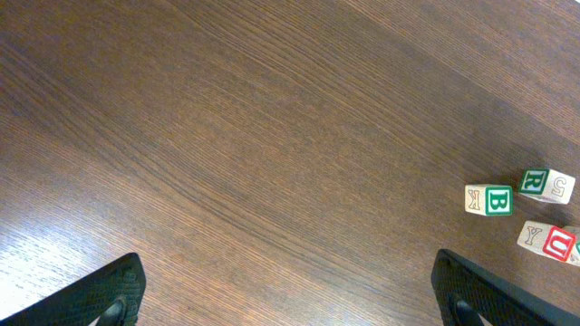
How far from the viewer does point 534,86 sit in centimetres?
33.8

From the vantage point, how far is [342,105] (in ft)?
1.049

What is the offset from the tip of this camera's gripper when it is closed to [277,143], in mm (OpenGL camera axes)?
(-13, 55, -218)

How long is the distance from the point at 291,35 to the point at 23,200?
12.69 inches

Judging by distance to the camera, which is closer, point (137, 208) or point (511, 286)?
point (511, 286)

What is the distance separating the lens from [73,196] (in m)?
0.296

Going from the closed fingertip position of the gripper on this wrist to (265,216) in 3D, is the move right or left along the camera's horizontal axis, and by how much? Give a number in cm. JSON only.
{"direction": "left", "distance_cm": 2.5}

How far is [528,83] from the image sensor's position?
337 millimetres

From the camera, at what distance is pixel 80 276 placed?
295 mm

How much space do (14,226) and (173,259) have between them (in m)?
0.159

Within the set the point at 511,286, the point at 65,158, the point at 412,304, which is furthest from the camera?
the point at 412,304

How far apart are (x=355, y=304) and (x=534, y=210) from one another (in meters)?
0.233

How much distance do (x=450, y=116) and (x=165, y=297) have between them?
1.198ft

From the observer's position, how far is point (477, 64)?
0.333m

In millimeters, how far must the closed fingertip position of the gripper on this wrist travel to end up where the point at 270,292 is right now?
239

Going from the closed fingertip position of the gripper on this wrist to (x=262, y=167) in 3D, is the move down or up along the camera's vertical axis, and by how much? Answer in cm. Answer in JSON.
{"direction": "up", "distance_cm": 3.0}

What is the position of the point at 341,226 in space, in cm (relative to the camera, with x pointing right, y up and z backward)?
(5.4, -6.8, -31.7)

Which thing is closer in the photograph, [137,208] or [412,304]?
[137,208]

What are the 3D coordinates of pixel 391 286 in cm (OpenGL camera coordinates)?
(11.1, -13.5, -32.0)

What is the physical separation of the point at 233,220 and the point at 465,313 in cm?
25.2

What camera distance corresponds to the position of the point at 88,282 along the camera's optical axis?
0.072 m

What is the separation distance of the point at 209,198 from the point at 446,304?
255 mm

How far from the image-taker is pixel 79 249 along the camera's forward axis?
0.296m

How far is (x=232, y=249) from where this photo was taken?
0.308 m

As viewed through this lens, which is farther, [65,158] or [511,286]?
[65,158]

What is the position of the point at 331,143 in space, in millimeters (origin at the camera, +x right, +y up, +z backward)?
(44, 22, -318)

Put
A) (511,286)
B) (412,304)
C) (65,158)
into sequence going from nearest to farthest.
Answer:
(511,286), (65,158), (412,304)
